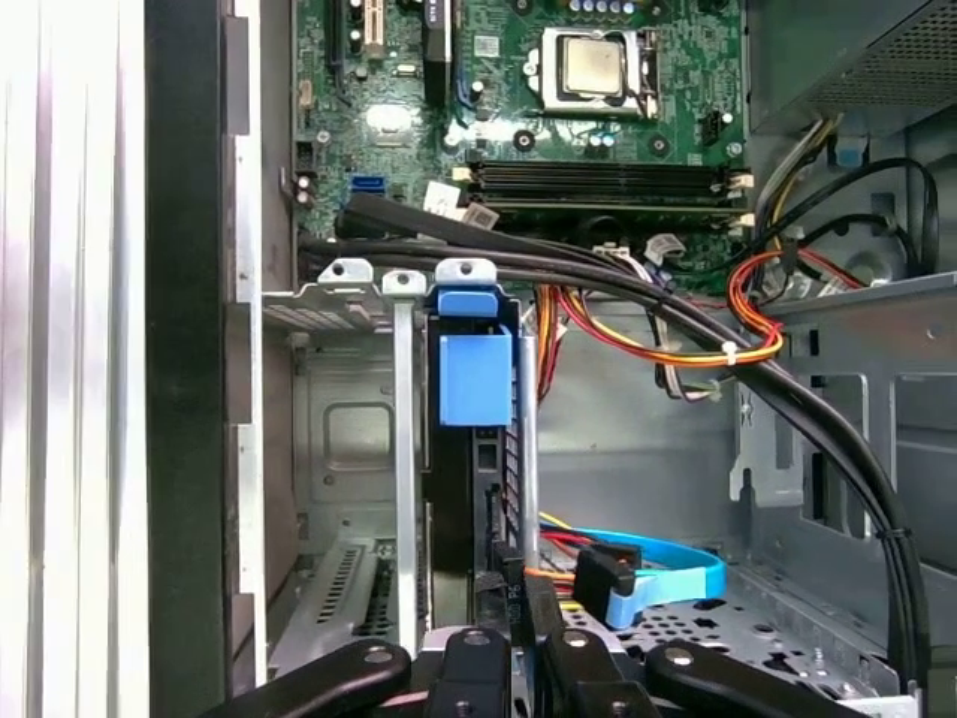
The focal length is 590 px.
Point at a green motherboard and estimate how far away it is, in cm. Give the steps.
Location: (557, 97)
Endpoints: (296, 135), (743, 135)
Apparent size = 743 - 296 = 447 px
Actual size ~ 24.3 cm
Depth = focal length * actual size / apparent size = 590 * 24.3 / 447 = 32.1 cm
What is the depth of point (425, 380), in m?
0.175
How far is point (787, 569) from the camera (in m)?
0.298
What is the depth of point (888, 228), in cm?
34.0
